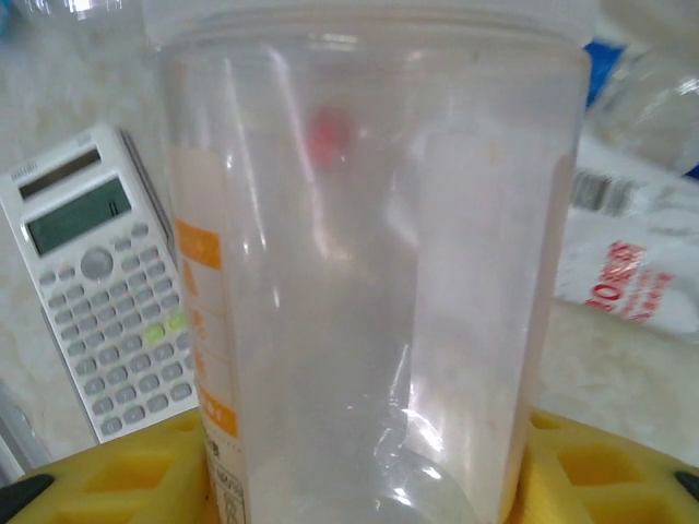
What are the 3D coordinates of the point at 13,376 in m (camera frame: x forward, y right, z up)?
(0.246, -0.195, -0.063)

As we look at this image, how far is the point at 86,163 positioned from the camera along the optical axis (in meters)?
0.237

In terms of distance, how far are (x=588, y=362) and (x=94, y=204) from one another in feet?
0.916

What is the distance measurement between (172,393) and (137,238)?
0.085 metres

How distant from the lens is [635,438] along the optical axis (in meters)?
0.219

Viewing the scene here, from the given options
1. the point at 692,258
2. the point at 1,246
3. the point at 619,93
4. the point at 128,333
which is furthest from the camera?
the point at 1,246

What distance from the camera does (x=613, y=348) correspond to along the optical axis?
223 millimetres

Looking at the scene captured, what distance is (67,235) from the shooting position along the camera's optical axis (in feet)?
0.770

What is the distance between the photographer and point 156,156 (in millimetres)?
248

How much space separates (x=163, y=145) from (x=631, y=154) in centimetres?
25.4

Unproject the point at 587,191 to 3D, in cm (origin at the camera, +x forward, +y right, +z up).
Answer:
(19.9, 11.1, 3.5)

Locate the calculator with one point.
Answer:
(98, 284)

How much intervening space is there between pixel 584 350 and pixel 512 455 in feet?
0.600

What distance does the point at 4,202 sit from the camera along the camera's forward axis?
0.783 feet

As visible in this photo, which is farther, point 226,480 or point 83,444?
point 83,444

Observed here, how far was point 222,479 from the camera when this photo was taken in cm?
6.3

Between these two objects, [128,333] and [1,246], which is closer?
[128,333]

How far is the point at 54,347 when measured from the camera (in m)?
0.245
